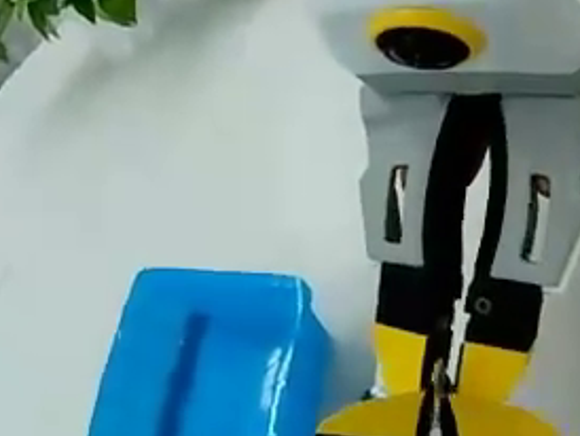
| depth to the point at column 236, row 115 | 43.6 centimetres |
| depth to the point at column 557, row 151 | 11.2 centimetres |
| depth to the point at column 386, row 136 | 14.9 centimetres |
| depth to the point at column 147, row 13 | 61.9 centimetres |
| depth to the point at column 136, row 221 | 39.3 centimetres |
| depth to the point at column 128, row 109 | 53.8 centimetres |
